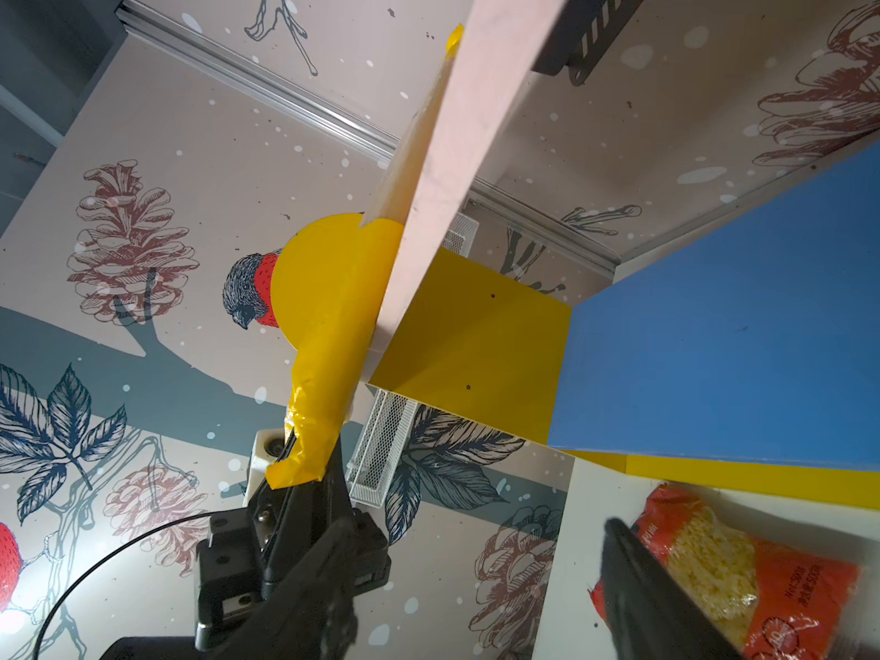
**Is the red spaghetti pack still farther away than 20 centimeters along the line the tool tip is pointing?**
no

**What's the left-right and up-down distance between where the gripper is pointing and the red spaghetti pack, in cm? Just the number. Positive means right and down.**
(22.8, 21.6)

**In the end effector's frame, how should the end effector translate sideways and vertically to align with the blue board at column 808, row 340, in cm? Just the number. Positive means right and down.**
(21.9, 3.0)

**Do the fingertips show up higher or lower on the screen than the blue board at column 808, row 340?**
lower

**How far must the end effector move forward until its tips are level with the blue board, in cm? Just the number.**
15.6

